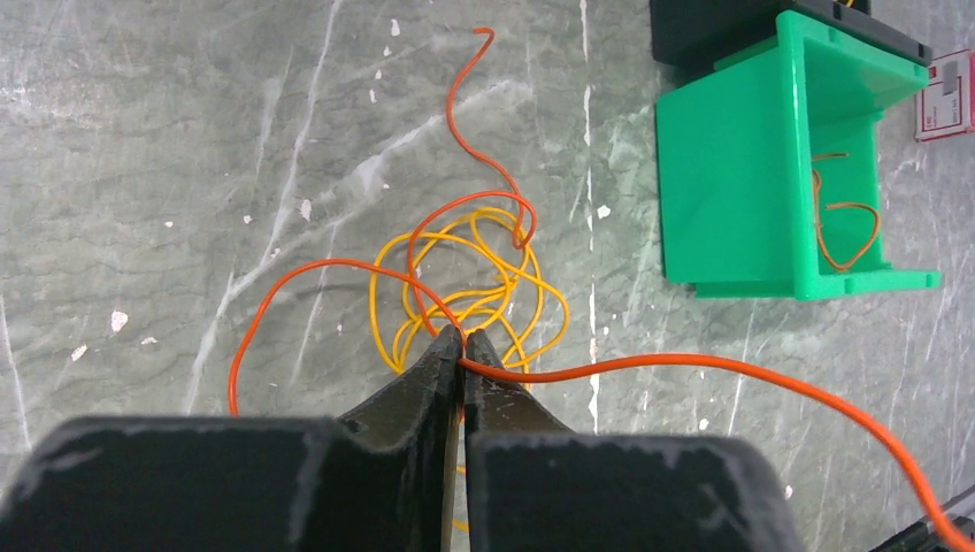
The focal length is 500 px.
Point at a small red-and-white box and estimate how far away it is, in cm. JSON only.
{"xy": [945, 98], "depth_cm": 43.3}
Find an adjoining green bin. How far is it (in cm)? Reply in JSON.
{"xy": [793, 102], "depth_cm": 20.0}
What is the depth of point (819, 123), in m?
0.321
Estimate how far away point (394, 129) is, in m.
0.197
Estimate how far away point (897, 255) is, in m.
0.427
